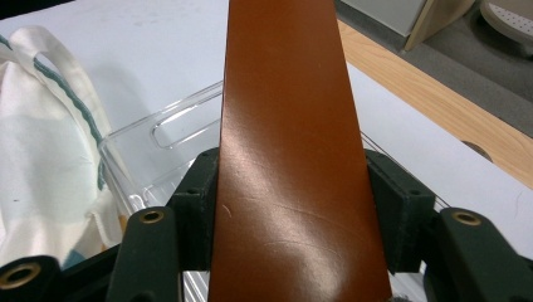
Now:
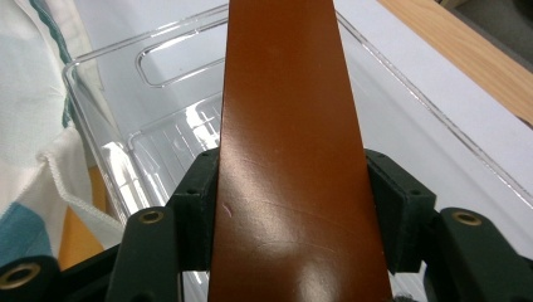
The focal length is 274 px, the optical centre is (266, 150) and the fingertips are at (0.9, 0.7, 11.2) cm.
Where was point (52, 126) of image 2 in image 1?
[83, 188]
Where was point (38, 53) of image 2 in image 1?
[69, 129]
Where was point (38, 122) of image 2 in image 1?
[73, 186]
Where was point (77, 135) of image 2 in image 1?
[111, 194]
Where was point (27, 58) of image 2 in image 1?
[61, 134]
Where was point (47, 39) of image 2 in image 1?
[76, 118]
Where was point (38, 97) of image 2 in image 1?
[71, 165]
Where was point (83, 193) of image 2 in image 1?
[117, 239]
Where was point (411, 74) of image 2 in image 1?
[374, 118]
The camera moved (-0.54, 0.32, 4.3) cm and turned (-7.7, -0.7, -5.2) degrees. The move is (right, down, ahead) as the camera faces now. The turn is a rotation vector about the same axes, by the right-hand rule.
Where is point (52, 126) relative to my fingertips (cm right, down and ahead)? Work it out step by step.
In image 1: (83, 188)
Lens distortion: small
Corrected for the turn = (83, 188) rotated by (7.7, 0.7, 5.2) degrees = (88, 135)
Parallax in x = 88 − 52 = 36 px
Pixels from centre = 88 − 266 = -178 px
Depth = (focal length × move right − pixels from centre × move ahead) ÷ parallax = (274 × (-0.54) − (-178) × 4.3) ÷ 36 = (-147.96 − (-765.4)) ÷ 36 = 617.44 ÷ 36 = 17.2 cm
Right of the camera = (x − centre x) × depth ÷ focal length = (52 − 266) × 17.2 ÷ 274 = -13.4 cm
Down from the camera = (y − centre y) × depth ÷ focal length = (126 − 150) × 17.2 ÷ 274 = -1.5 cm
Offset = (right, down, depth) − fingertips = (-13.4, -1.5, 17.2) − (0.9, 0.7, 11.2) = (-14.3, -2.2, 6.0) cm
Would closing now pinch that exact spot? no
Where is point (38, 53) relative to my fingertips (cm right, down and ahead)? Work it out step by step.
In image 1: (69, 129)
Lens distortion: small
Corrected for the turn = (69, 129) rotated by (7.7, 0.7, 5.2) degrees = (74, 74)
Parallax in x = 74 − 38 = 36 px
Pixels from centre = 74 − 266 = -192 px
Depth = (focal length × move right − pixels from centre × move ahead) ÷ parallax = (274 × (-0.54) − (-192) × 4.3) ÷ 36 = (-147.96 − (-825.6)) ÷ 36 = 677.64 ÷ 36 = 18.8 cm
Right of the camera ≈ -15.8 cm
Down from the camera ≈ -6.7 cm
Offset = (right, down, depth) − fingertips = (-15.8, -6.7, 18.8) − (0.9, 0.7, 11.2) = (-16.7, -7.4, 7.6) cm
Would closing now pinch that exact spot? no
